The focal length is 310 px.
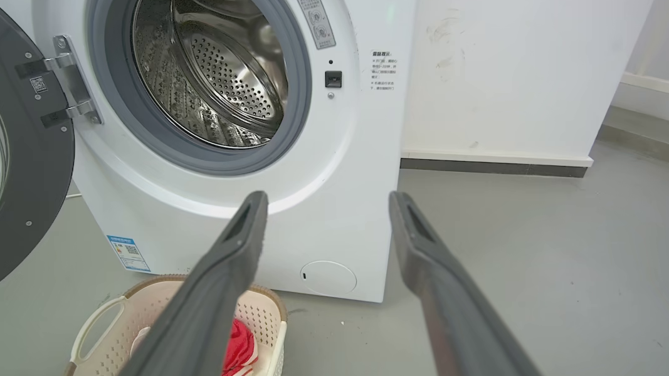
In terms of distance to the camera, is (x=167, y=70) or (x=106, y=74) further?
(x=167, y=70)

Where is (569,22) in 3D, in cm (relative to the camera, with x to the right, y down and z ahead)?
(63.4, -44.8, 82.9)

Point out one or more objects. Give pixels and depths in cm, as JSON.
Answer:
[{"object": "dark skirting", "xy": [493, 168], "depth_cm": 109.6}]

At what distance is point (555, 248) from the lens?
0.81m

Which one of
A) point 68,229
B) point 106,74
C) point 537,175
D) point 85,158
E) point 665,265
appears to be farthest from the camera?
point 537,175

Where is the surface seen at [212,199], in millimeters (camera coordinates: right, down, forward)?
(-227, 21, 568)

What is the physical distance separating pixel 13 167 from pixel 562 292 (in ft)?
3.41

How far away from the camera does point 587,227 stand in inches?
34.43

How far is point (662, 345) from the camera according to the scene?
0.59 meters

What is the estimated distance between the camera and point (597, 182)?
1042 mm

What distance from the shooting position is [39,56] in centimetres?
41.0

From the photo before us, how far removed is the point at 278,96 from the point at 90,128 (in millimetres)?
436

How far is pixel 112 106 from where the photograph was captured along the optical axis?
1.611 ft

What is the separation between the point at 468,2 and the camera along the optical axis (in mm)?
838

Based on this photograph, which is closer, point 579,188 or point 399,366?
point 399,366

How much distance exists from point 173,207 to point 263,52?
17.67 inches

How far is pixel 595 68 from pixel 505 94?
24.1 cm

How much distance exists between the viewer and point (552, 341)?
2.011 feet
